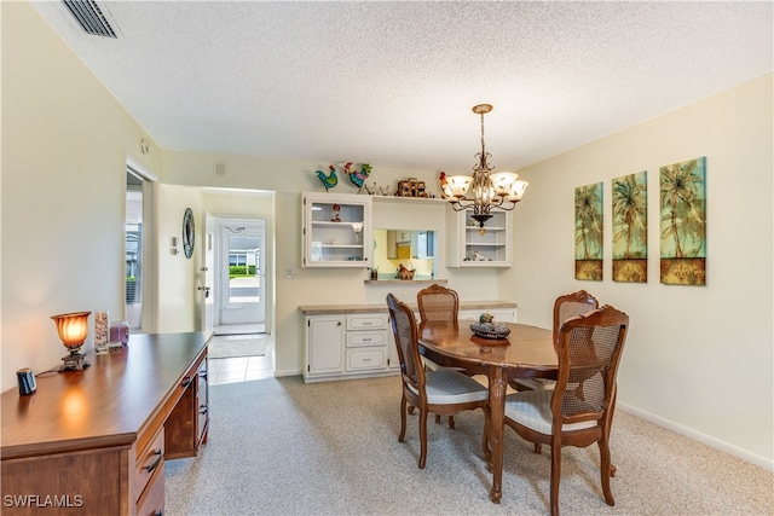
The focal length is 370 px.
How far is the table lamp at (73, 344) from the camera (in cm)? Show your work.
Opposite edges: (71, 312), (71, 370)
Actual size ≈ 28.1 cm
Apparent size = 370 − 312 = 58 px
Depth = focal length × actual size ÷ apparent size = 370 × 28.1 ÷ 58 = 179.3 cm
